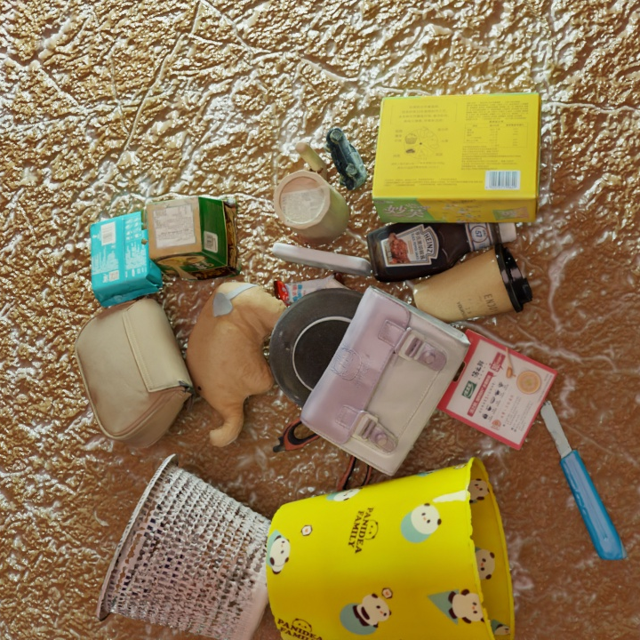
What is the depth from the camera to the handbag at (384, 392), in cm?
102.4
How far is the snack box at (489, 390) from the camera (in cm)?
106.1
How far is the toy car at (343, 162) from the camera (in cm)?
113.6
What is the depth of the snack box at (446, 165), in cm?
106.7
